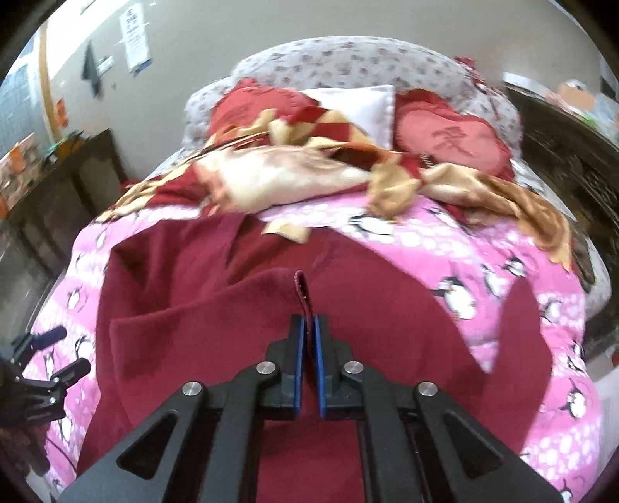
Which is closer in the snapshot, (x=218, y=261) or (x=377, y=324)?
(x=377, y=324)

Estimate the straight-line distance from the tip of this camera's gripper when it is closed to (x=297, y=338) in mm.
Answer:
36

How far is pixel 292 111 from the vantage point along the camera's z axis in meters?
0.51

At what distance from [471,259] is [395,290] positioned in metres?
0.11

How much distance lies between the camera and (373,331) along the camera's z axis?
0.605ft

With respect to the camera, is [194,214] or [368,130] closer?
[194,214]

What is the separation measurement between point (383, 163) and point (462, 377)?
0.27m

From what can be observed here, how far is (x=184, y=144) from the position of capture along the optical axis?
0.83 m

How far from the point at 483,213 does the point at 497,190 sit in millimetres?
51

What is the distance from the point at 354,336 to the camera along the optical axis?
182mm

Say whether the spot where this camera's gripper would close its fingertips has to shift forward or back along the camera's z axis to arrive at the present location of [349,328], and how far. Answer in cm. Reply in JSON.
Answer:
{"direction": "forward", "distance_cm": 5.7}

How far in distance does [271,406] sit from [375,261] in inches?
7.06

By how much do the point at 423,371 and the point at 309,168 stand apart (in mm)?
267

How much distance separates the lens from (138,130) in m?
1.07

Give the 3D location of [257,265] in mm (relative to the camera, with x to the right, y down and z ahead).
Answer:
(-51, 5, 227)

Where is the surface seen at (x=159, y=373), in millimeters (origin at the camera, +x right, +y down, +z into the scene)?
(-117, 88, 143)

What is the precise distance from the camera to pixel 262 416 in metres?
0.06

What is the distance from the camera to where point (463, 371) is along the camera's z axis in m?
0.17

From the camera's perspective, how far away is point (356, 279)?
209 mm

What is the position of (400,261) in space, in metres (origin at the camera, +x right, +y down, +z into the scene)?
(0.090, 0.001, 0.226)

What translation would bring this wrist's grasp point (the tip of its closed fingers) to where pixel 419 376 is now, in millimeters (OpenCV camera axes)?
(88, 58, 34)

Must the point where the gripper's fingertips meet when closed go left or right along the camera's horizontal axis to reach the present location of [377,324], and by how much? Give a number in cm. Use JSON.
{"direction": "right", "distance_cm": 5.4}

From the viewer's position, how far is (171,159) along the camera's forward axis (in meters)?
0.81

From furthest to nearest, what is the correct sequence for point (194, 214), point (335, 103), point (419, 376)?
point (335, 103) > point (194, 214) > point (419, 376)

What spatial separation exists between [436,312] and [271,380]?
0.574 ft

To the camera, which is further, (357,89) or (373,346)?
(357,89)

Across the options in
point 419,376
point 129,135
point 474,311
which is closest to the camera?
point 419,376
